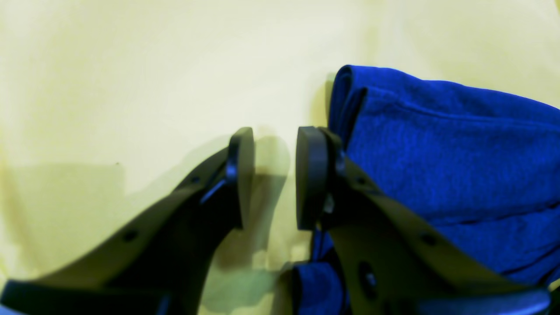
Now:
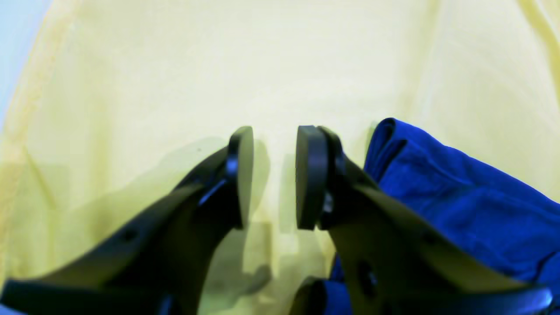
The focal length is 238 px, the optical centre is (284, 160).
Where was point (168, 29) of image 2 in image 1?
[35, 23]
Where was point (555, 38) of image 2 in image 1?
out of view
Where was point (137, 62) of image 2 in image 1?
[14, 75]
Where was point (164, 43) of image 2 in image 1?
[37, 42]
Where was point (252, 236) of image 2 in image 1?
hidden
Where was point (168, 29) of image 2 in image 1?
[35, 22]
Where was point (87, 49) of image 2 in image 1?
out of view
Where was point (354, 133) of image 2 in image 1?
[308, 91]
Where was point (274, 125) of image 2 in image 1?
[205, 106]
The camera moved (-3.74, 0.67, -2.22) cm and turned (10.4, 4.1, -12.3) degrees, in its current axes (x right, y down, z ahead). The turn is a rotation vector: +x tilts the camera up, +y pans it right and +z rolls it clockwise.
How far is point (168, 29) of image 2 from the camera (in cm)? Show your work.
Match in image 1: (35, 22)
Lens distortion: too large to triangulate
Estimated depth: about 12.0 cm
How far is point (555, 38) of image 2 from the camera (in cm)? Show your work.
Match in image 1: out of view, so can't triangulate
Estimated depth: about 23.7 cm
